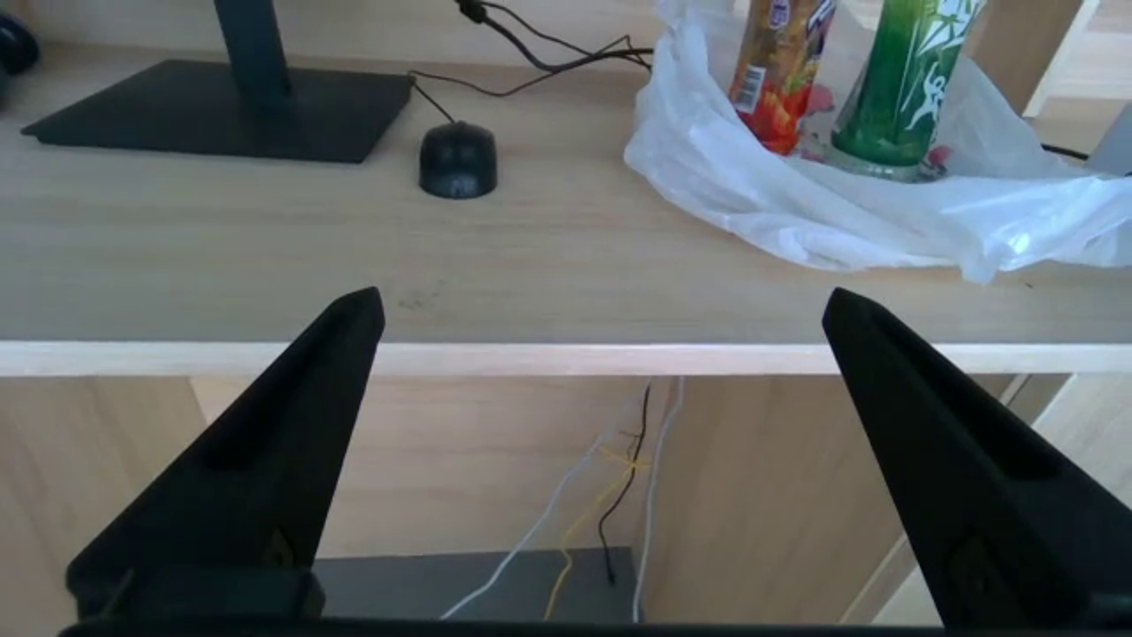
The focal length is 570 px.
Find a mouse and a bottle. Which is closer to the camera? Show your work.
Mouse: at (457, 147), depth ≈ 36.3 cm
Bottle: at (890, 115), depth ≈ 40.6 cm
Comparison: 36.3 < 40.6
Closer: mouse
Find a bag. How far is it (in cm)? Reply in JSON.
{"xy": [1019, 211], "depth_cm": 24.5}
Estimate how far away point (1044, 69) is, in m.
0.582
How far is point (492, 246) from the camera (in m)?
0.315
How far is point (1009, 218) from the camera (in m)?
0.245
